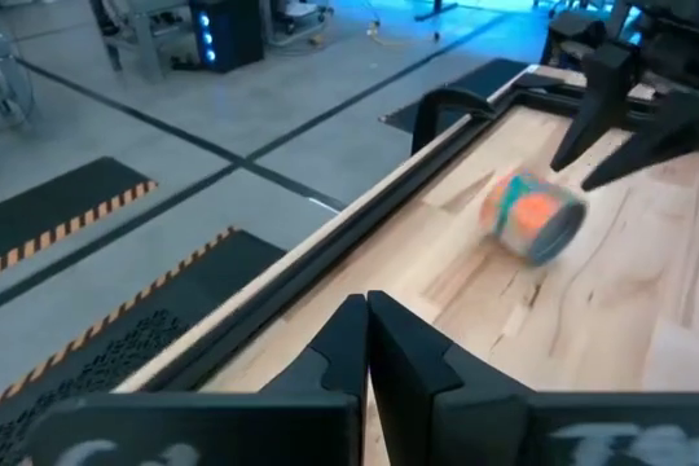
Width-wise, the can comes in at 0.076 meters.
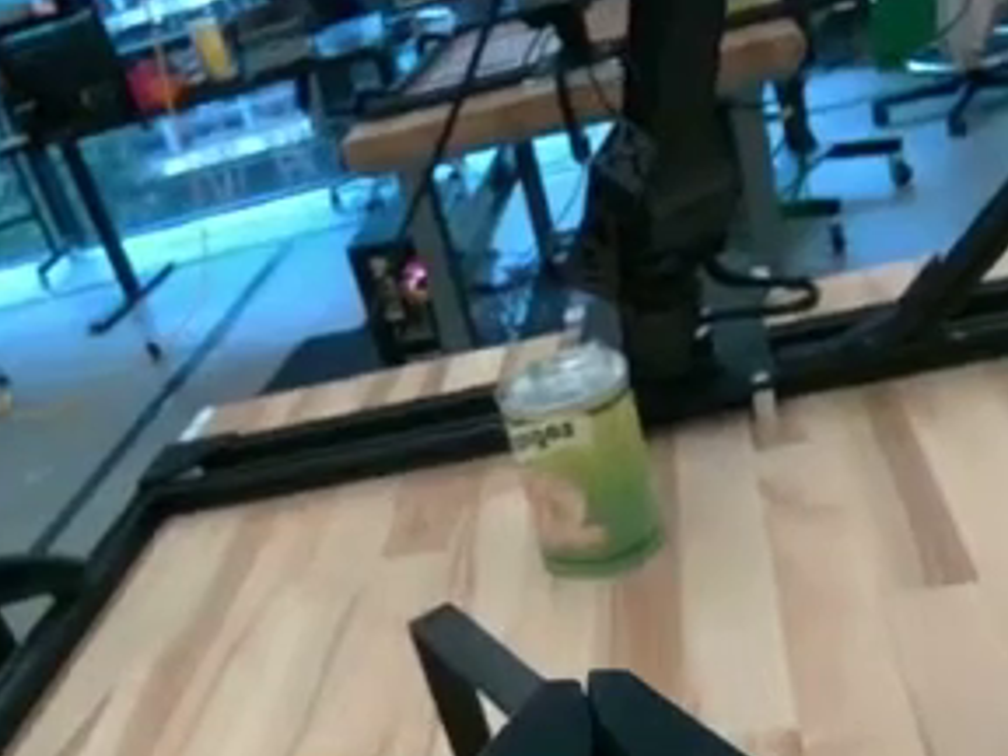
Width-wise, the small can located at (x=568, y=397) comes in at 0.062 meters.
